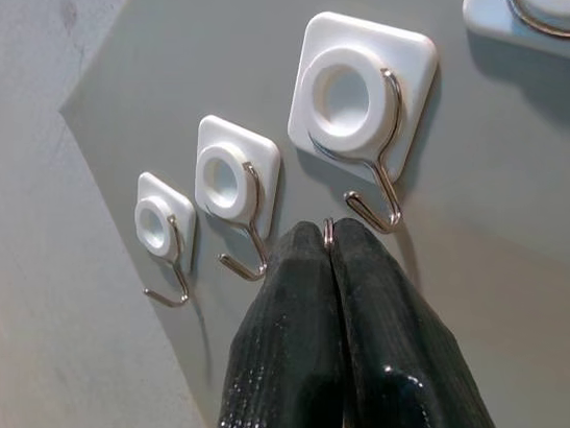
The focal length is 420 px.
Tell me how far into the scene point (430,290) sits, measured from the camera. Answer in millimeters. No need to be exact. Answer in a sentence.
Seen from the camera, point (430,290) lies at a depth of 119 millimetres.
Tell me how far into the scene point (211,139) sits, measured from the camera. Answer in millimeters. No need to be exact. Answer in a sentence.
Seen from the camera, point (211,139) lies at a depth of 159 millimetres.
Tell me how far into the scene point (239,56) sits, measured from the camera. Answer in millimeters. No need to be exact. Answer in a sentence.
Seen from the camera, point (239,56) lies at a depth of 143 millimetres.
Tell me how far into the scene point (33,61) sits, measured from the camera. Answer in millimeters. No need to be exact. Answer in a sentence.
Seen from the camera, point (33,61) lies at a depth of 255 millimetres.
